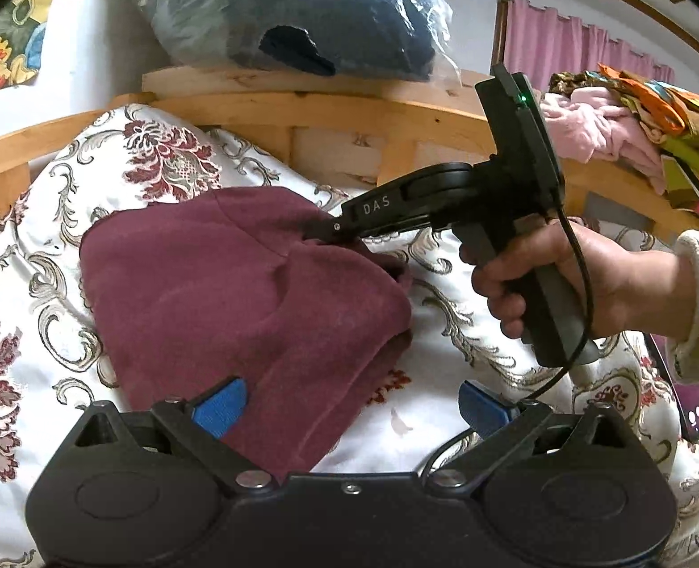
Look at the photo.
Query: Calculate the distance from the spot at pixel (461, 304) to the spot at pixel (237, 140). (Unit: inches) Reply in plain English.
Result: The actual distance between the spot at pixel (461, 304) and the spot at pixel (237, 140) is close to 15.8 in.
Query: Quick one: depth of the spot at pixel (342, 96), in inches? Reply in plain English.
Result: Looking through the camera, the spot at pixel (342, 96) is about 16.4 in away.
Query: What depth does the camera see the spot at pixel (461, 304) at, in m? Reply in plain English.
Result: The spot at pixel (461, 304) has a depth from the camera of 0.286 m.
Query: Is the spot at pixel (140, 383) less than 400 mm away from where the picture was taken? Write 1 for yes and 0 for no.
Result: 1
